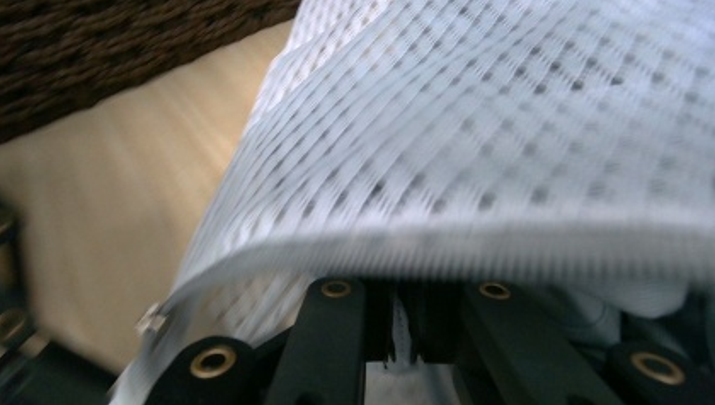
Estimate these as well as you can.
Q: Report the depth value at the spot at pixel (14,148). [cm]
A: 18.0 centimeters or so.
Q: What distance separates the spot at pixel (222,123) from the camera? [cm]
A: Estimated at 18.1 centimeters.
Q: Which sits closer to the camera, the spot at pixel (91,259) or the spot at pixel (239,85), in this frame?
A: The spot at pixel (91,259) sits closer.
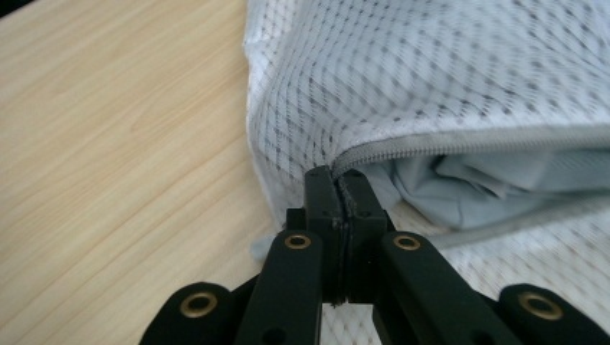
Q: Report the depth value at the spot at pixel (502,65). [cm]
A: 11.6 centimeters or so.
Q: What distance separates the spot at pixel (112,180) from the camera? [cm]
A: Estimated at 17.7 centimeters.
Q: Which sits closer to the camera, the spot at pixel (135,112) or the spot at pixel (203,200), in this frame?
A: The spot at pixel (203,200) sits closer.
